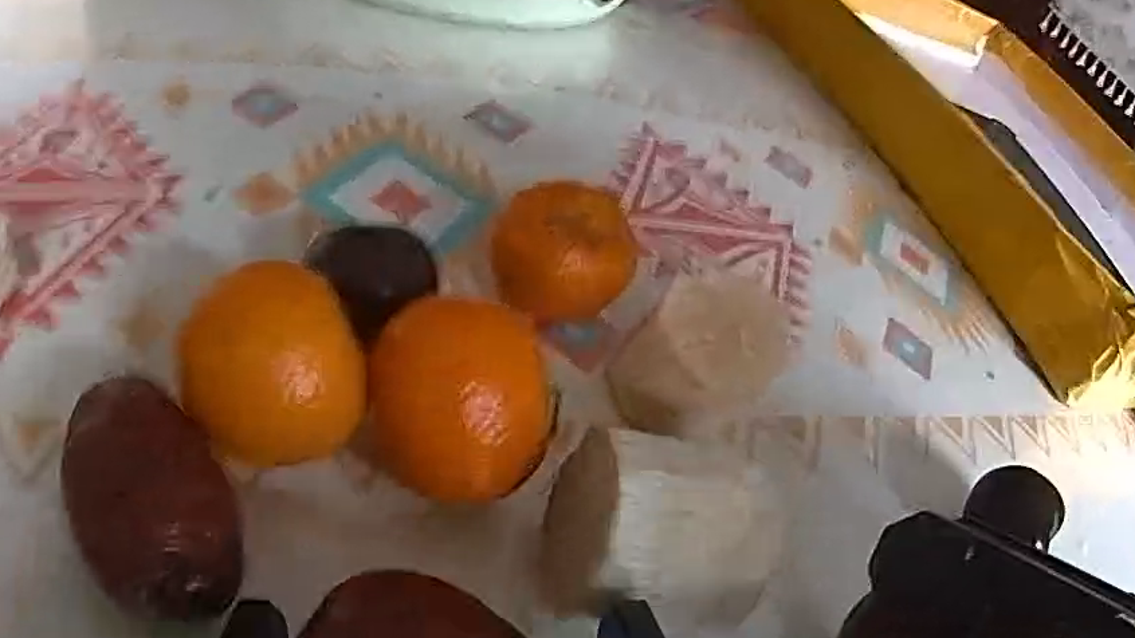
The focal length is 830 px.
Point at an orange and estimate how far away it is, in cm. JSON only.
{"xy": [271, 365], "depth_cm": 12.6}
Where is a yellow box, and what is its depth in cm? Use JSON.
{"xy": [1091, 334], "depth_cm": 20.9}
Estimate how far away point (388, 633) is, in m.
0.105
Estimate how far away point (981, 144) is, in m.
0.243
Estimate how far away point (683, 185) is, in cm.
24.4
